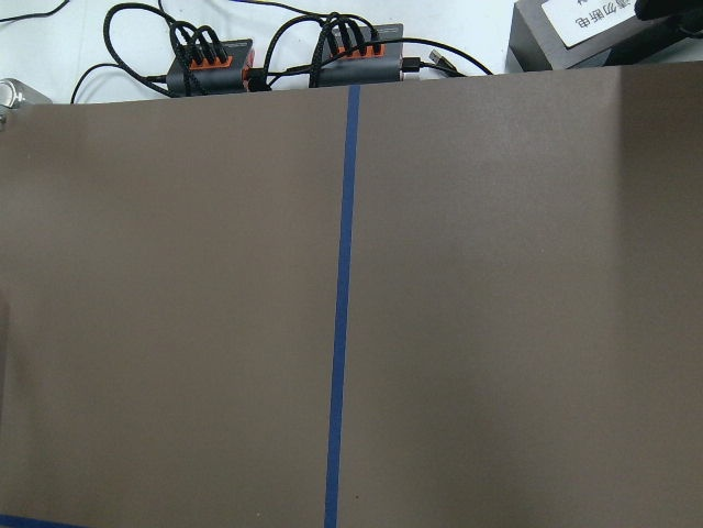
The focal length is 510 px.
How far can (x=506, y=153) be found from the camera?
0.416 m

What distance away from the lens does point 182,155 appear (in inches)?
18.92

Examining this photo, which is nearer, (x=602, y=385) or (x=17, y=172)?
(x=602, y=385)

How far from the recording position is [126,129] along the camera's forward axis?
498 millimetres

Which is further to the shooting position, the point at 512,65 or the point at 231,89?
the point at 231,89

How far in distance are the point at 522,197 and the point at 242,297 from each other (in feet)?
0.825

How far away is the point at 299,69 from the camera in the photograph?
0.549m

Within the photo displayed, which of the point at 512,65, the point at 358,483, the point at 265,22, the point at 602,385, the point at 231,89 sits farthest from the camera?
the point at 265,22

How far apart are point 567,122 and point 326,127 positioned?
202 millimetres

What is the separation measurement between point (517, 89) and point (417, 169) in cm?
10.5

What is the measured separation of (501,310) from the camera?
399 mm

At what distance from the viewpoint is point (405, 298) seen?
0.416 m

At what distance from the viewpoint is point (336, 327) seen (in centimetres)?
42.5

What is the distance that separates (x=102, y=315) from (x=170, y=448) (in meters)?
0.139

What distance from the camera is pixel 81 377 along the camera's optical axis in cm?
46.9

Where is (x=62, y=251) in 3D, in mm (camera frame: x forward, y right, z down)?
(494, -283, -10)

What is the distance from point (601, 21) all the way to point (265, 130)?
313mm

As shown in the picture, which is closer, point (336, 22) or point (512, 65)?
point (336, 22)

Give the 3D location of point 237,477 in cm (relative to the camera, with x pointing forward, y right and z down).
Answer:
(42.4, -9.5, 18.1)

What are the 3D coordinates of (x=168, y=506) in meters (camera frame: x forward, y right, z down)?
(0.433, -0.157, 0.209)

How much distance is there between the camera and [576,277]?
391 millimetres

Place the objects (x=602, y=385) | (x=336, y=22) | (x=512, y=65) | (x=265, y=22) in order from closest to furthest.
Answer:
(x=602, y=385) < (x=336, y=22) < (x=512, y=65) < (x=265, y=22)

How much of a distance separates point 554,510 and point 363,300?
211mm
